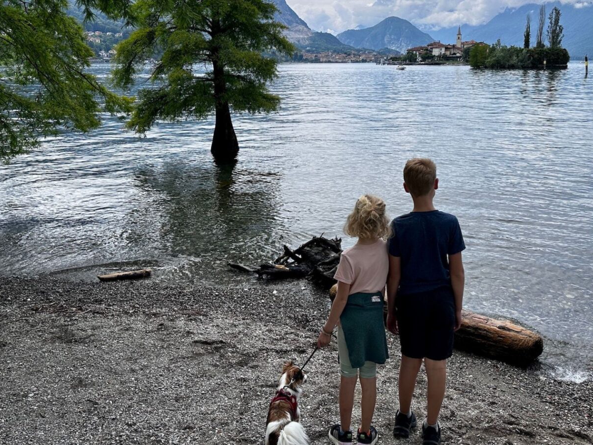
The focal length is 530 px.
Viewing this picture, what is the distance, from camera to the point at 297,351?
6.81 metres

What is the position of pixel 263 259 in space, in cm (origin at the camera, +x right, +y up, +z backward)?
(-73, -81, -1167)

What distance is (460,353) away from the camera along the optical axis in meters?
6.99

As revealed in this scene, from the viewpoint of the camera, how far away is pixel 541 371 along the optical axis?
6767 millimetres

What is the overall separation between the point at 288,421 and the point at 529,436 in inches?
99.9

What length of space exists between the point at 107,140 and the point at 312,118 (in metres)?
16.1

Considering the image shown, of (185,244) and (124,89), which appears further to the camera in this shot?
(124,89)

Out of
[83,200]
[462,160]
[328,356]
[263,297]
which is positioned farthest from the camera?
[462,160]

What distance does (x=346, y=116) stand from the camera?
1720 inches

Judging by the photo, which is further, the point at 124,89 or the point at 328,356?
the point at 124,89

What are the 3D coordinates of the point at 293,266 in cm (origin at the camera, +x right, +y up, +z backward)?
(-6, -88, -1046)

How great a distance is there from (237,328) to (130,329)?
1.48m

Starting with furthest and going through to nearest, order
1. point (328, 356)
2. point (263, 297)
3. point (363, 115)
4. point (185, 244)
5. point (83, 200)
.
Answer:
point (363, 115), point (83, 200), point (185, 244), point (263, 297), point (328, 356)

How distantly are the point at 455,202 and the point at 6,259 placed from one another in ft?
40.7

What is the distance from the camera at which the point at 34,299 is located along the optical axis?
8887mm

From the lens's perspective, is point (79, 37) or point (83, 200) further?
point (83, 200)

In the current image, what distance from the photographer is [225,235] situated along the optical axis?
13.4 meters

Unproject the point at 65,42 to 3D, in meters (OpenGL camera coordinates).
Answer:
(-5.86, 4.59, -13.70)

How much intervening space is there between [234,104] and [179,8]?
43.0 feet

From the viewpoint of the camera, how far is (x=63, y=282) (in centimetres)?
1019

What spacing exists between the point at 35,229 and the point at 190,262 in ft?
17.7

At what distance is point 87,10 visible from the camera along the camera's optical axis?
11.0 metres

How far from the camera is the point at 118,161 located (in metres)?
25.5
